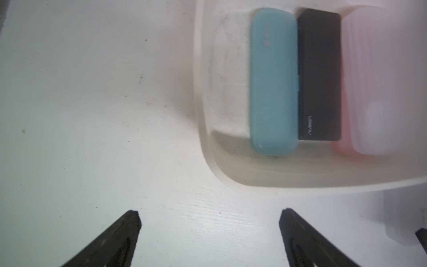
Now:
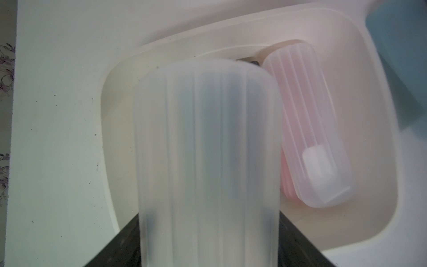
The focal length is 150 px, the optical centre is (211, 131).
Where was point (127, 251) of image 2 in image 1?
on the gripper
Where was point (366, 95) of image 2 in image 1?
out of view
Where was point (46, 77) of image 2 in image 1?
out of view
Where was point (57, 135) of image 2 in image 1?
[89, 25]
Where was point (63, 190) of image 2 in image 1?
[84, 98]
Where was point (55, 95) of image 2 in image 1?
out of view
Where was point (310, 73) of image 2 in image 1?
[384, 38]
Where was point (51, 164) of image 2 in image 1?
[72, 59]
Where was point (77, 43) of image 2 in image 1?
out of view
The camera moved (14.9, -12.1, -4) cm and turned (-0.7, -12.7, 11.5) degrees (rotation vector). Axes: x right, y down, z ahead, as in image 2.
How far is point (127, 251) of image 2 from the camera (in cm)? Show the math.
In image 1: it moves with the camera, so can't triangulate
Depth by eye ≈ 6.7 cm
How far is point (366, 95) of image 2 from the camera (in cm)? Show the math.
In image 1: out of view, so can't triangulate
Depth by eye ≈ 18.4 cm
